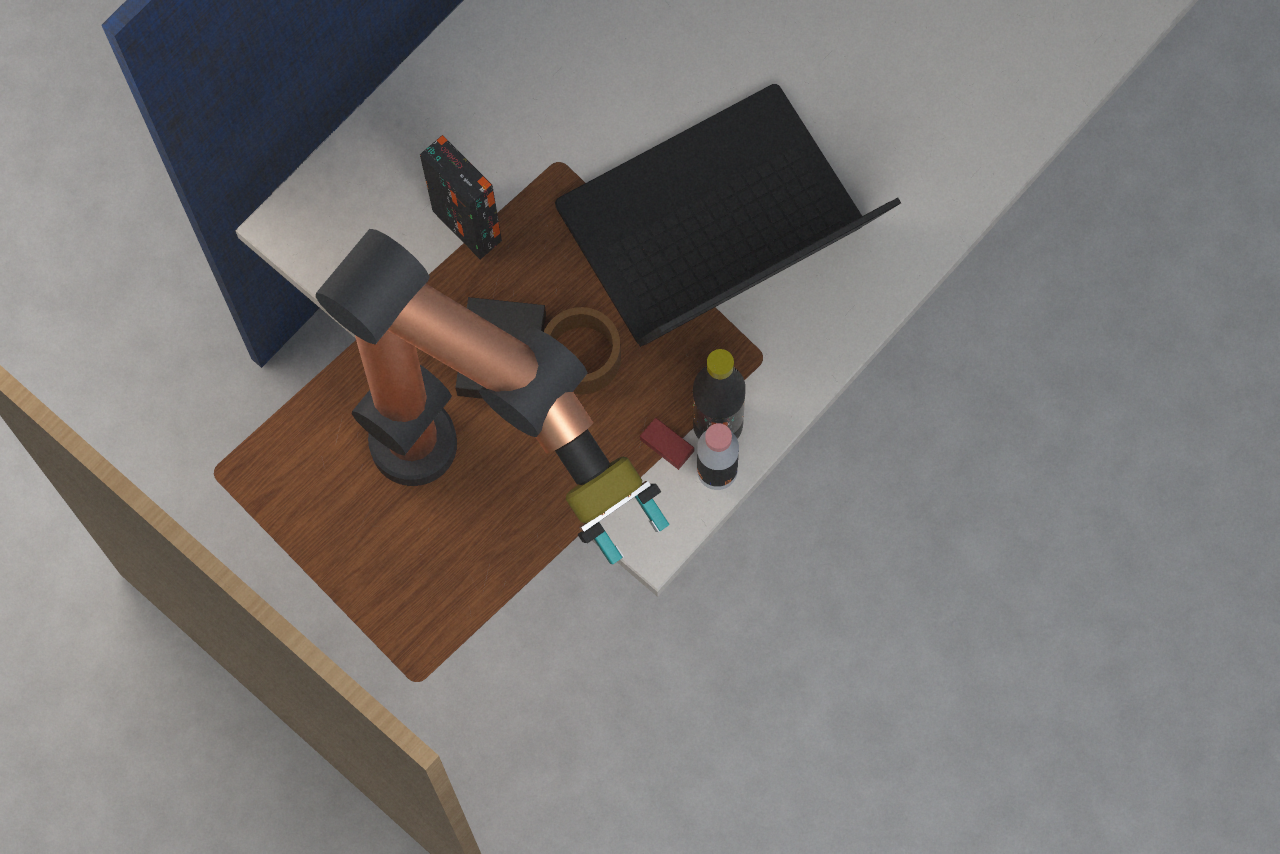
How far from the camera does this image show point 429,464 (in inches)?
132.59

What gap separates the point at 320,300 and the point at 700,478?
26.60 inches

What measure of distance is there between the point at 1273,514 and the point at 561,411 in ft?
4.718

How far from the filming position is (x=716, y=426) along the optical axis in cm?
326.8

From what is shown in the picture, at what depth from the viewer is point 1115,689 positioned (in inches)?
156.55

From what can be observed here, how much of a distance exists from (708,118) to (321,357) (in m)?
0.868

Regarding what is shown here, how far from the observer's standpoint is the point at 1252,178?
13.775 ft

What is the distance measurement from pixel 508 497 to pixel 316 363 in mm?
825

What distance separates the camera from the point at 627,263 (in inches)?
136.32

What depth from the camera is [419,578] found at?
3.363 m

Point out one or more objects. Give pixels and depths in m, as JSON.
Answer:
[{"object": "laptop", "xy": [710, 214], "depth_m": 3.481}, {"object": "block", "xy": [667, 443], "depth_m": 3.389}]

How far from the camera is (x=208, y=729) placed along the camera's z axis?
13.051ft

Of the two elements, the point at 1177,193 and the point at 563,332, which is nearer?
the point at 563,332

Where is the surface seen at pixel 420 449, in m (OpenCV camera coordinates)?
(-0.255, 0.026, 3.336)

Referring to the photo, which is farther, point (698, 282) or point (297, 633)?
point (698, 282)

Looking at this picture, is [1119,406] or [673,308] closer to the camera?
[673,308]

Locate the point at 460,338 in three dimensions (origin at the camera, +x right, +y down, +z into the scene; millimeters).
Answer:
(-182, -90, 2913)

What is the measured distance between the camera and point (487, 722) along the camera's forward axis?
13.042 ft
